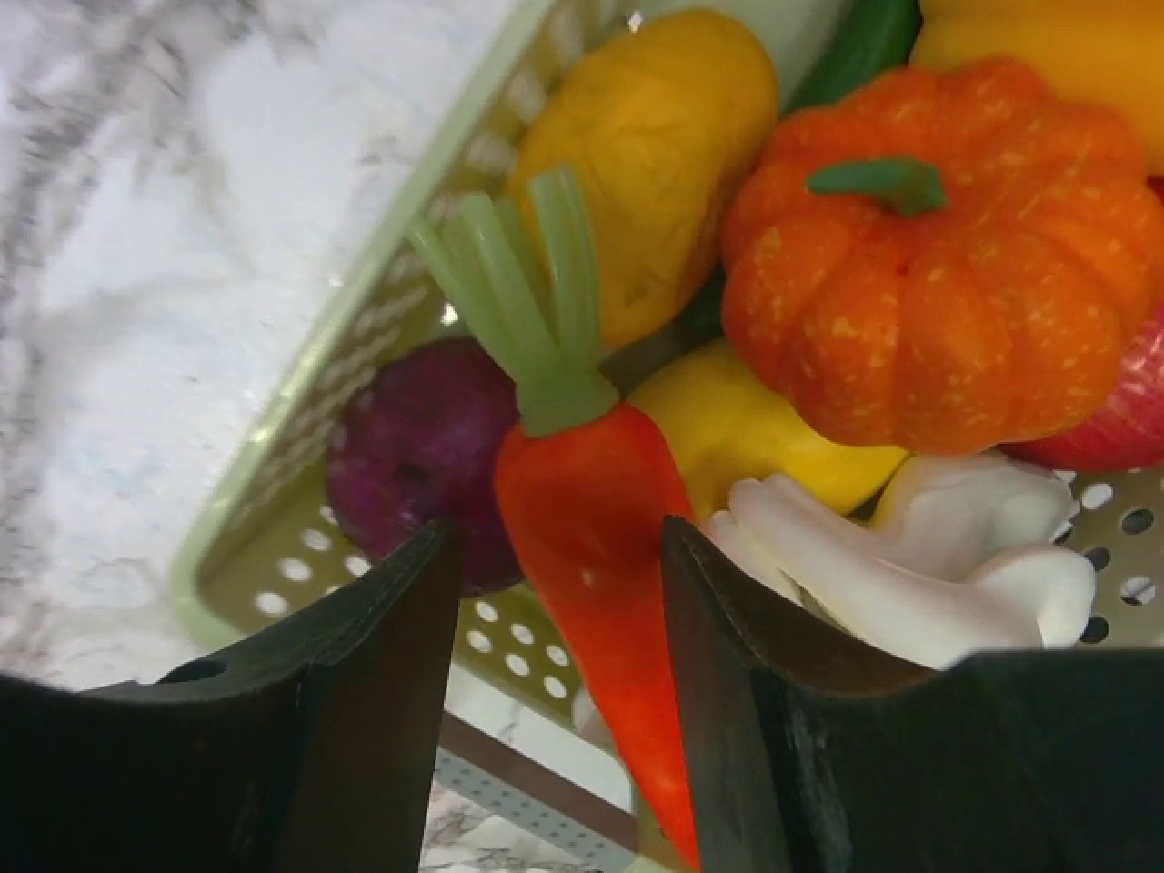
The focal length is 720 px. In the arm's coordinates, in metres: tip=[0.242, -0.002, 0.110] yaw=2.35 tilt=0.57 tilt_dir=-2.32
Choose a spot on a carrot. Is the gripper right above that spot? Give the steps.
Carrot: pixel (610, 637)
Going straight down, the gripper lands at: (557, 534)
Error right in the picture ~ 0.011 m
Error up in the picture ~ -0.023 m
Picture right, in the arm's axes = (cos(yaw), sin(yaw)) = (cos(2.35), sin(2.35)) = (-0.703, 0.711)
Picture up, in the arm's axes = (-sin(yaw), cos(yaw)) = (-0.711, -0.703)
Move = error right * picture right + error up * picture up = 0.011 * (-0.703, 0.711) + (-0.023) * (-0.711, -0.703) = (0.009, 0.024) m
New position = tip + move = (0.242, -0.002) + (0.009, 0.024) = (0.251, 0.022) m
Distance to move = sqrt(0.009**2 + 0.024**2) = 0.026 m
Lined up (within 0.02 m)? 0.026 >= 0.02, so no
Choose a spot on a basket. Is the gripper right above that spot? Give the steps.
Basket: pixel (310, 410)
Going straight down, the gripper lands at: (557, 534)
Error right in the picture ~ -0.060 m
Error up in the picture ~ 0.020 m
Picture right, in the arm's axes = (cos(yaw), sin(yaw)) = (cos(2.35), sin(2.35)) = (-0.703, 0.711)
Picture up, in the arm's axes = (-sin(yaw), cos(yaw)) = (-0.711, -0.703)
Move = error right * picture right + error up * picture up = -0.060 * (-0.703, 0.711) + 0.020 * (-0.711, -0.703) = (0.028, -0.057) m
New position = tip + move = (0.242, -0.002) + (0.028, -0.057) = (0.270, -0.059) m
Distance to move = sqrt(0.028**2 + (-0.057)**2) = 0.064 m
Lined up (within 0.02 m)? 0.064 >= 0.02, so no
